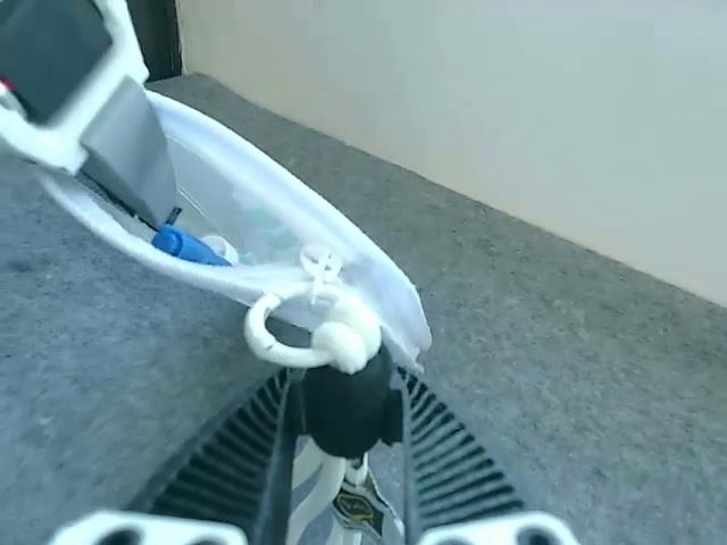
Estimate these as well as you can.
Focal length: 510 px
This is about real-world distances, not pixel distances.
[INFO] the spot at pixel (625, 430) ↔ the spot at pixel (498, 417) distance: 74 millimeters
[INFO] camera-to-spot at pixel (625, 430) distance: 297 millimeters
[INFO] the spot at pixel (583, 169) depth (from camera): 434 millimeters
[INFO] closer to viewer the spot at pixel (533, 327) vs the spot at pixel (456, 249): the spot at pixel (533, 327)
